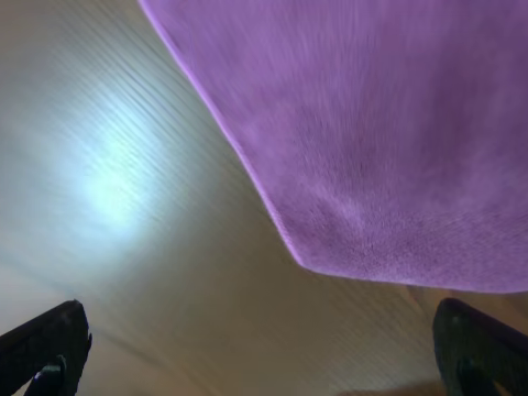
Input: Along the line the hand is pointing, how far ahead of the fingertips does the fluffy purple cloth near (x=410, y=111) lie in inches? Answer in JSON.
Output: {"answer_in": 4.7}
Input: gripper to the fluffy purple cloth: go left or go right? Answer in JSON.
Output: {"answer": "right"}
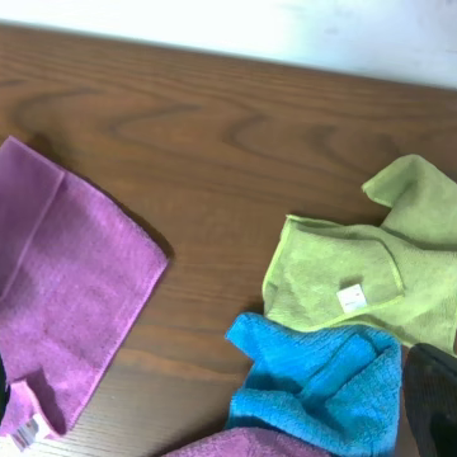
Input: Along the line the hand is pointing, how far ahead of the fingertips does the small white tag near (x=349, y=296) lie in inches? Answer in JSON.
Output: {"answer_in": 9.6}
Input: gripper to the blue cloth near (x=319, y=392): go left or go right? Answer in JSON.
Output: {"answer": "right"}
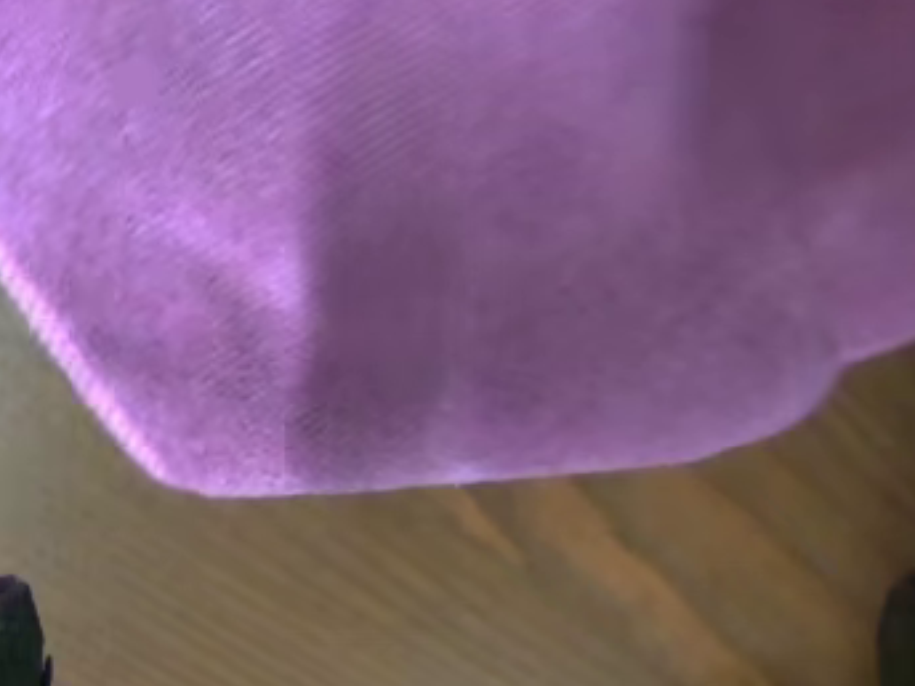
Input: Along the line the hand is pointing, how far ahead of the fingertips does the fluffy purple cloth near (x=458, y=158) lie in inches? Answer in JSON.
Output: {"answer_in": 4.2}
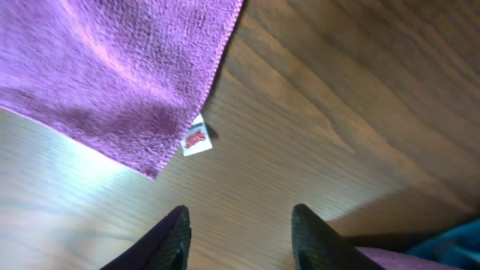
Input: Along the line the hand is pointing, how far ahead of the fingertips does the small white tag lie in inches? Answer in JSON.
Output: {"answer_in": 3.2}
